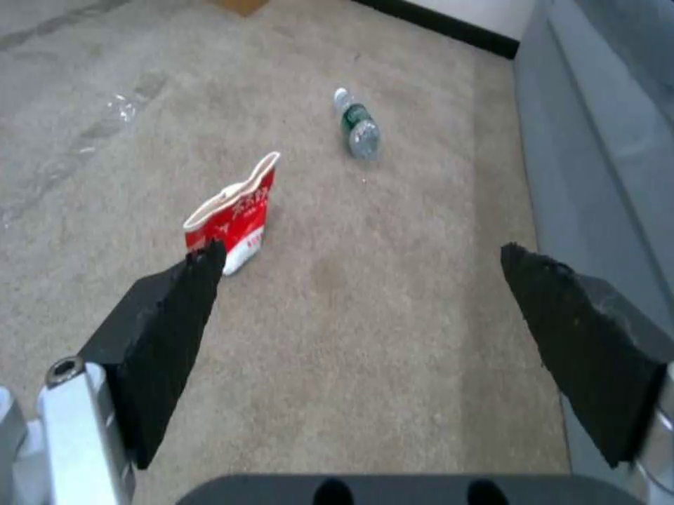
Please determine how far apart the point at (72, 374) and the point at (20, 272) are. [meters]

Approximately 0.482 m.

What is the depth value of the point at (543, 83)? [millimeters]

I'd estimate 756 mm.

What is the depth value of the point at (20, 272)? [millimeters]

Close to 414 mm.

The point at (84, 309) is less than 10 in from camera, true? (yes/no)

no

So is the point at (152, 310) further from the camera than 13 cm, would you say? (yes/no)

no

